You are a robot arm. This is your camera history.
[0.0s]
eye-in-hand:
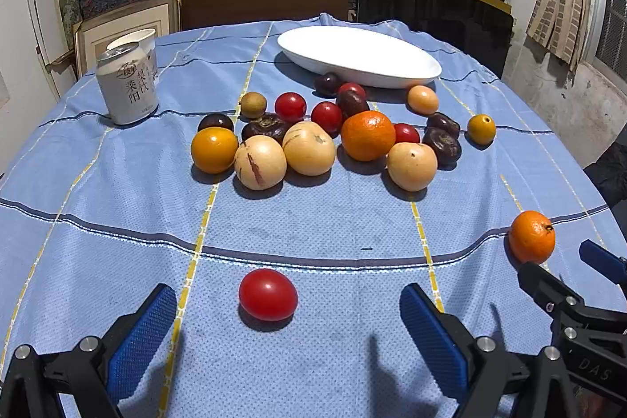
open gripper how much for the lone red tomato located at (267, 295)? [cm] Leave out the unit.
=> 3
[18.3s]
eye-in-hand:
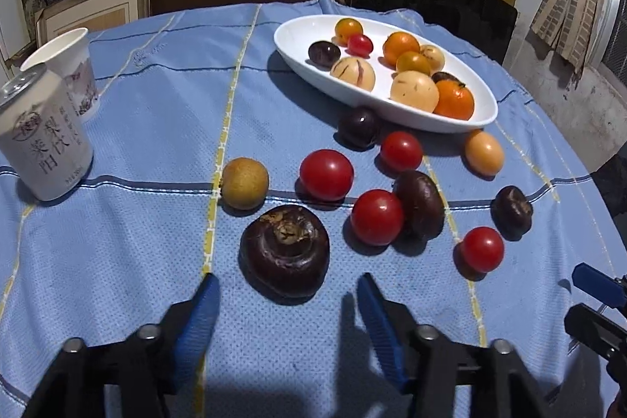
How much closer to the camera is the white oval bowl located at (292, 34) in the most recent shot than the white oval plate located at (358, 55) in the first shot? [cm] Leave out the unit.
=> 13
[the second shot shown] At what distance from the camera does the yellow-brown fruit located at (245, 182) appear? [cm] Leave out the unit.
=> 14
